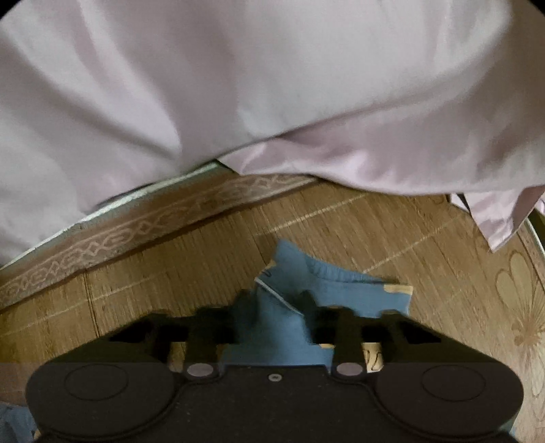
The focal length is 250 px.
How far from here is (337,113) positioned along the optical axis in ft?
0.559

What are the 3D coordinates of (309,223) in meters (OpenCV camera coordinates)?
(0.028, -0.008, 0.217)

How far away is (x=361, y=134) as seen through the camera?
195 millimetres

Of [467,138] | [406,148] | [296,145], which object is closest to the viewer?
[467,138]

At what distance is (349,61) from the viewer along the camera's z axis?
4.81 inches

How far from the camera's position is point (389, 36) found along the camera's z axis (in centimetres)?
10.1

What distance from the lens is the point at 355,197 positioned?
9.10 inches

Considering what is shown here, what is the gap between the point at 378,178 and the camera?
21.0 cm

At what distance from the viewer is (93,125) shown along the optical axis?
143 mm

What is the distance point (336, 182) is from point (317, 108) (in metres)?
0.088

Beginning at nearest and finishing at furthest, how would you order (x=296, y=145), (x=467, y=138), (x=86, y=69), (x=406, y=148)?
(x=86, y=69), (x=467, y=138), (x=406, y=148), (x=296, y=145)

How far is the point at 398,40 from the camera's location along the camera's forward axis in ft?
0.336

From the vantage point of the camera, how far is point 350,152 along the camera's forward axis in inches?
8.26

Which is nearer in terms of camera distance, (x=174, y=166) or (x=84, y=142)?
(x=84, y=142)

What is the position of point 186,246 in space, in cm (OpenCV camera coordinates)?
(-7.3, 1.0, 20.1)

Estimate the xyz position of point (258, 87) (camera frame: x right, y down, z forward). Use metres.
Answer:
(-0.011, -0.093, 0.144)

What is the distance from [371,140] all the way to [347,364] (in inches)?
7.47

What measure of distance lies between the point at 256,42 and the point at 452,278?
0.821ft

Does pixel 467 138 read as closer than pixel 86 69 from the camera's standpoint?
No

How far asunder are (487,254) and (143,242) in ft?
1.153

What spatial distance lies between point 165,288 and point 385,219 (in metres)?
0.200
